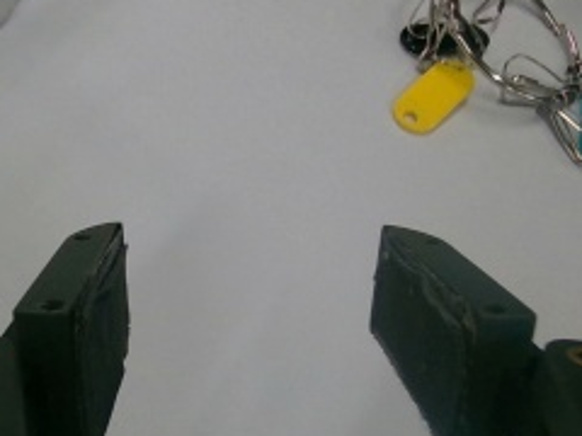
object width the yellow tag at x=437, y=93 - 22 millimeters
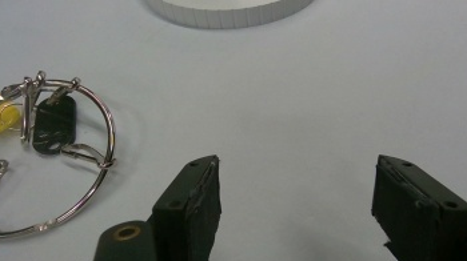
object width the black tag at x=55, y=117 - 22 millimeters
